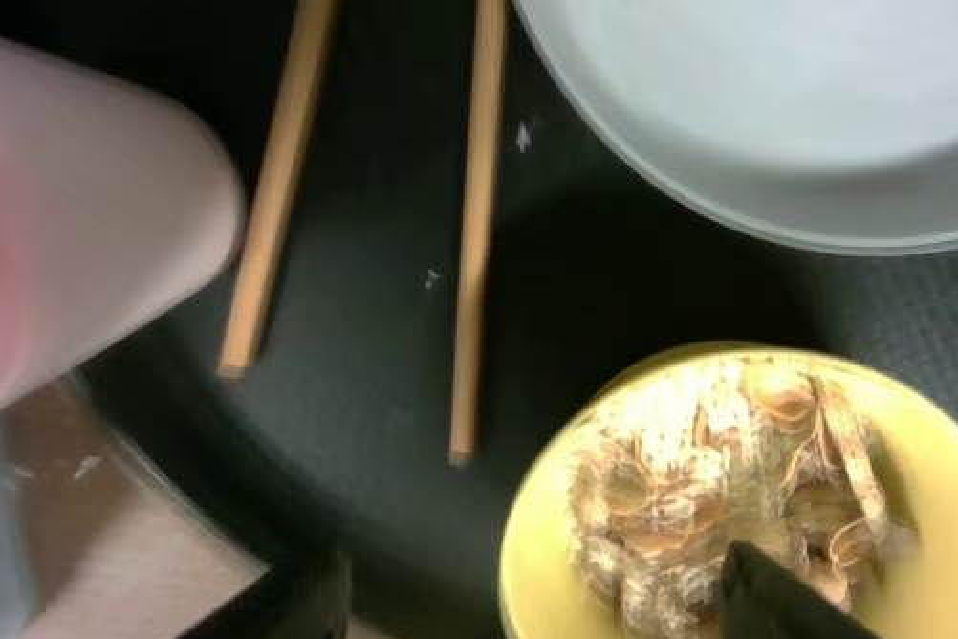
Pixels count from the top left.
The separation between the fingertips and the bowl at x=937, y=611 measures 0.128 m.
